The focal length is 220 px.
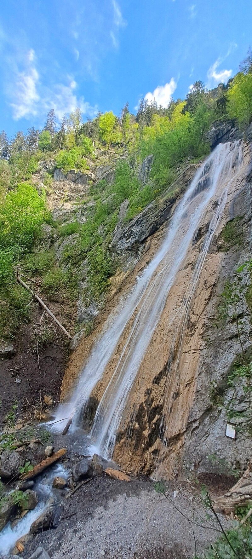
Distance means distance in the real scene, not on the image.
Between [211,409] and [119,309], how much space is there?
5364 millimetres

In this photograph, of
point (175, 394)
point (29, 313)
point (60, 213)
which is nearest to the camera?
point (175, 394)

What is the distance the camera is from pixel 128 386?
5891 millimetres

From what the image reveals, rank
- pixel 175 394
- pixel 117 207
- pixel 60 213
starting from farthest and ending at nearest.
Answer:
pixel 60 213 > pixel 117 207 > pixel 175 394

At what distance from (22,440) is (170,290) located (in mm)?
5479

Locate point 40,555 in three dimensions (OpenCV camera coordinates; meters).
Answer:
(-1.09, 3.52, 2.87)

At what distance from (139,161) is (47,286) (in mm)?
14382

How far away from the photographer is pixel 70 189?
98.3 ft

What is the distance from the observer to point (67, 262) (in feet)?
47.5

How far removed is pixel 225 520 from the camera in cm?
293

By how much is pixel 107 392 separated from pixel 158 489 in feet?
13.2

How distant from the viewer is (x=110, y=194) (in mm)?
18328

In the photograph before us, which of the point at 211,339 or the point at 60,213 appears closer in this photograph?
the point at 211,339

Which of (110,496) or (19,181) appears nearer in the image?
(110,496)

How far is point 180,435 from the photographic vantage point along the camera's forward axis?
13.9ft

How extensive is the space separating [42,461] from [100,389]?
2340mm

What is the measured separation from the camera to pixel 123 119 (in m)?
44.7

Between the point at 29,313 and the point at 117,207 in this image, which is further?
the point at 117,207

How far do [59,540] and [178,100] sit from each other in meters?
51.3

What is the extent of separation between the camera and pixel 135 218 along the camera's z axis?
39.6 ft

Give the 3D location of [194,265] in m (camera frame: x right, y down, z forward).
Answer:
(2.10, -0.42, 6.84)

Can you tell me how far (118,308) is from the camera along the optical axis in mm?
9086

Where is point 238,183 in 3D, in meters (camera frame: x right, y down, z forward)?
(3.90, -3.33, 7.80)
